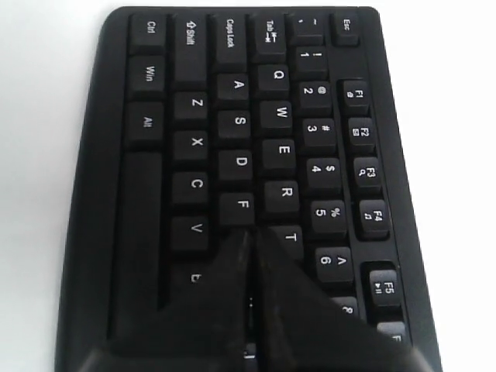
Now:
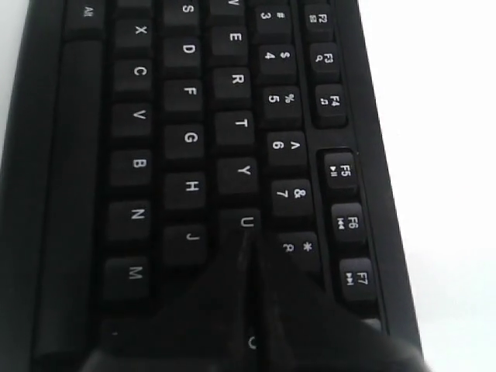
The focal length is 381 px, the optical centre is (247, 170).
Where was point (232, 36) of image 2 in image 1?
[281, 148]
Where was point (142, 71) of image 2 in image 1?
[199, 184]
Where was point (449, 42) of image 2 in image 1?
[476, 141]
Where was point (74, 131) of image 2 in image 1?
[136, 244]
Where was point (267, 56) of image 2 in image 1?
[314, 169]
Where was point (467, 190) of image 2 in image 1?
[494, 290]
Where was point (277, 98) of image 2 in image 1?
[323, 212]
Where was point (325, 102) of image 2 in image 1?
[369, 217]
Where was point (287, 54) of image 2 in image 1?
[332, 168]
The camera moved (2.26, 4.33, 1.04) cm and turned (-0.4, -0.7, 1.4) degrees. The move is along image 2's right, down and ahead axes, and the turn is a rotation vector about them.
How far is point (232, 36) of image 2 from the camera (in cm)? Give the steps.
Same point in image 1: (281, 148)
Lens distortion: small
Corrected for the turn = (281, 148) rotated by (0.4, 0.7, -1.4) degrees = (285, 144)
Shift in y = 144 - 36 = 108 px
Pixels from centre = 144 - 170 = -26 px
Depth = (focal length * move down - pixels from centre * move ahead) / shift = (381 * 4.33 - (-26) * 1.04) / 108 = (1649.73 - (-27.04)) / 108 = 1676.77 / 108 = 15.5 cm
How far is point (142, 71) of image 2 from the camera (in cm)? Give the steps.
Same point in image 1: (199, 184)
Lens distortion: small
Corrected for the turn = (199, 184) rotated by (0.4, 0.7, -1.4) degrees = (204, 182)
Shift in y = 182 - 71 = 111 px
Pixels from centre = 182 - 170 = 12 px
Depth = (focal length * move down - pixels from centre * move ahead) / shift = (381 * 4.33 - 12 * 1.04) / 111 = (1649.73 - 12.48) / 111 = 1637.25 / 111 = 14.8 cm
